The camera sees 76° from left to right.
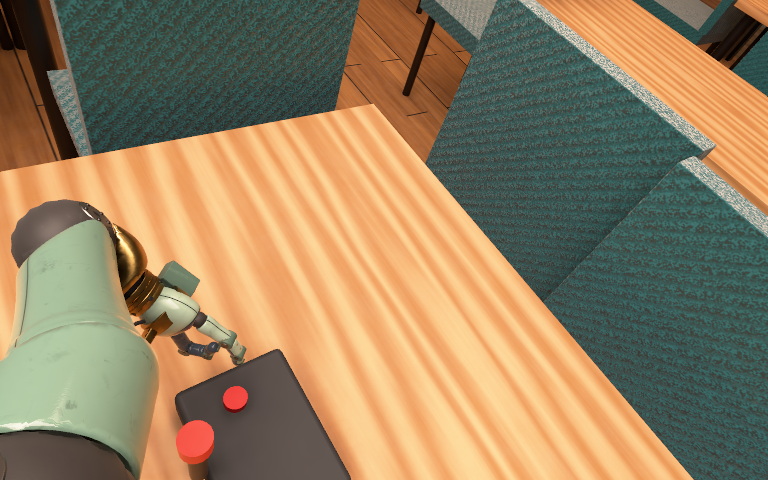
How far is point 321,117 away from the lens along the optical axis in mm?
959

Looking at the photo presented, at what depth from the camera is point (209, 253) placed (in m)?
0.702

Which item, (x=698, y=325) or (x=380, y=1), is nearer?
(x=698, y=325)

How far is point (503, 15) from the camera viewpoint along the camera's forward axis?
0.998 meters

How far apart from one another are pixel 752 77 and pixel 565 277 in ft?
6.173

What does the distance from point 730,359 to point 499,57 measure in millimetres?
700

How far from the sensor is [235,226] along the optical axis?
2.438 ft

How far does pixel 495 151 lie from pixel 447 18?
114.8 centimetres

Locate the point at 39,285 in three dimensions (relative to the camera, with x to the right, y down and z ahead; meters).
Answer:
(-0.194, 0.026, 0.275)

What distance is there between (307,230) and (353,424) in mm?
308

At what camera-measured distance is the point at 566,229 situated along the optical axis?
3.373 feet

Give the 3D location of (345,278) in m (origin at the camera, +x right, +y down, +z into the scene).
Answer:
(-0.058, 0.058, 0.737)

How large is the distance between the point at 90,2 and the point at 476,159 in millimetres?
817

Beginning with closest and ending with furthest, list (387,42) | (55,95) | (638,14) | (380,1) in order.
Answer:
1. (55,95)
2. (638,14)
3. (387,42)
4. (380,1)

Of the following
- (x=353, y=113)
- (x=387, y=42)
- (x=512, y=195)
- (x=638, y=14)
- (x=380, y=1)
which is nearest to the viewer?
(x=353, y=113)

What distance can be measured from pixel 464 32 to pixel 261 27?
4.345 ft

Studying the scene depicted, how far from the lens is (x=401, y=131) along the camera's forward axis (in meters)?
2.260

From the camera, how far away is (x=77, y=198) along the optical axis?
0.701 m

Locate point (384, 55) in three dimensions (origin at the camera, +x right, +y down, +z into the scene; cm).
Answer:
(0.3, -99.5, 263.7)

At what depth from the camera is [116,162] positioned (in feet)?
2.491

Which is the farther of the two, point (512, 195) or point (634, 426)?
point (512, 195)

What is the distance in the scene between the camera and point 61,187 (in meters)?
0.705

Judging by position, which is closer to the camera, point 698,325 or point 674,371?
point 698,325
